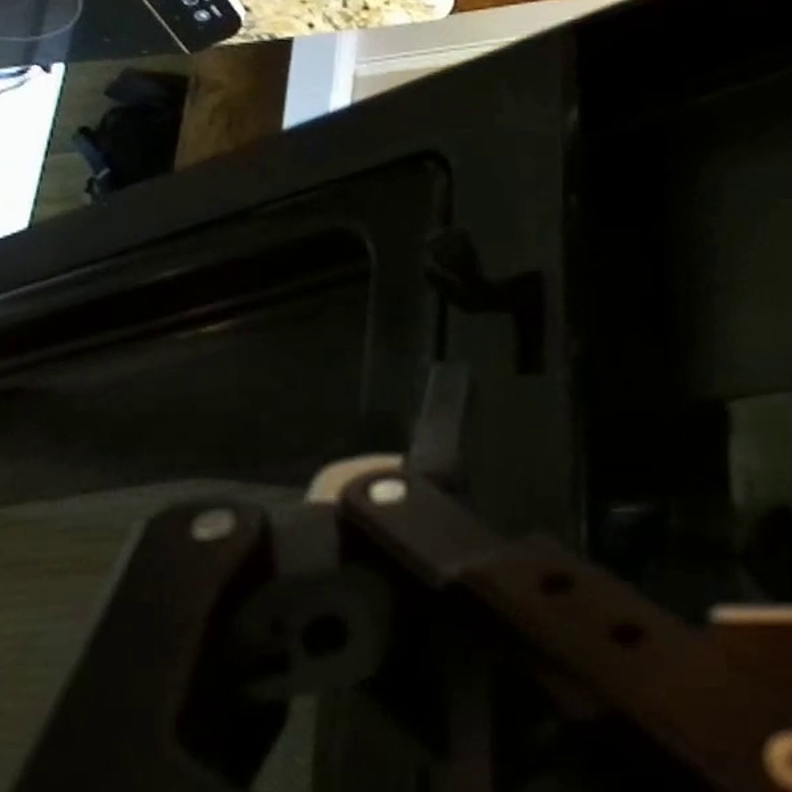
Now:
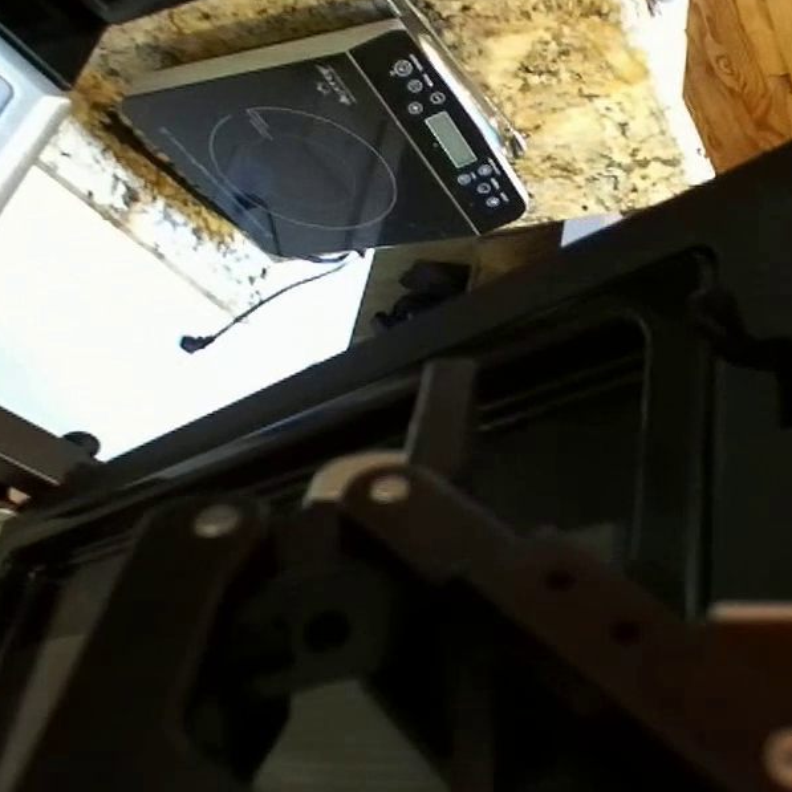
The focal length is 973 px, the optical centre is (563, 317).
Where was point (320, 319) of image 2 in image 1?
[0, 142]
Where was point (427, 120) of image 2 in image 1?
out of view
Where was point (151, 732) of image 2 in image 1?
on the gripper
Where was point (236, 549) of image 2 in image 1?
on the gripper
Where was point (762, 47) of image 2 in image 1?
out of view
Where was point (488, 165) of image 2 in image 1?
out of view
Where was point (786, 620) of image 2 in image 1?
on the gripper
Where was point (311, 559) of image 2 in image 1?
on the gripper
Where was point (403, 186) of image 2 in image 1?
out of view
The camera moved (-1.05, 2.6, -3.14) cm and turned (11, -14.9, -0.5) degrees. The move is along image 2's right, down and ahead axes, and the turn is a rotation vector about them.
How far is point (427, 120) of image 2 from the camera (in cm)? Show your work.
Match in image 1: out of view, so can't triangulate
Estimated depth ~ 97.8 cm
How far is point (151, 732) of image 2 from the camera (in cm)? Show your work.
Match in image 1: it moves with the camera, so can't triangulate
Estimated depth ~ 7.9 cm
